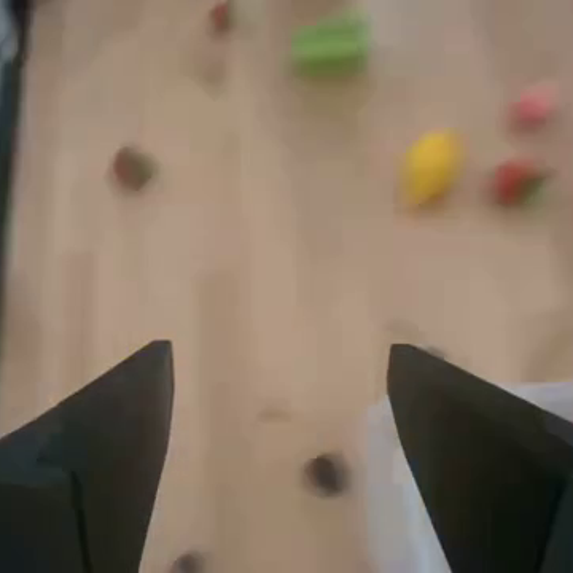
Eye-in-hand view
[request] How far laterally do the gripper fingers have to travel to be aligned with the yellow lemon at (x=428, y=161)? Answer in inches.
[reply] Around 5.7 in right.
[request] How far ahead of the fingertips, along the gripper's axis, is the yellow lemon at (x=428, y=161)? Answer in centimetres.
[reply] Roughly 34.0 cm.
